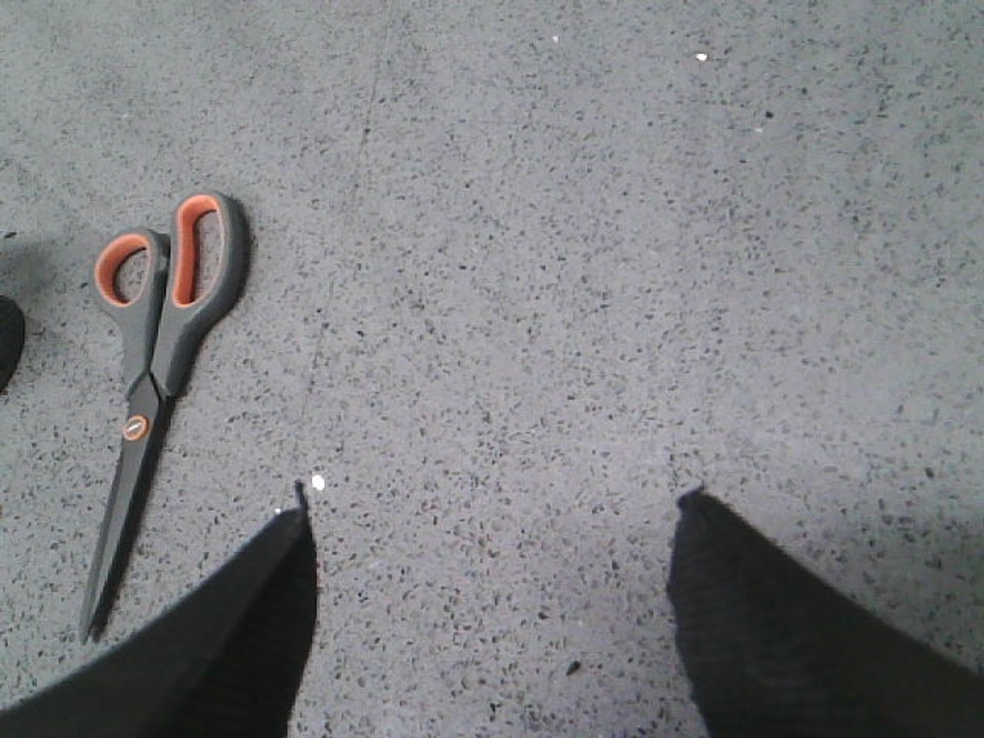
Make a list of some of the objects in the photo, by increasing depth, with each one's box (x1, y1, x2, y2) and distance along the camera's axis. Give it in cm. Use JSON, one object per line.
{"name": "gray and orange scissors", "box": [81, 192, 249, 640], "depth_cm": 32.6}
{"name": "black round object", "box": [0, 295, 25, 391], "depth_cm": 36.4}

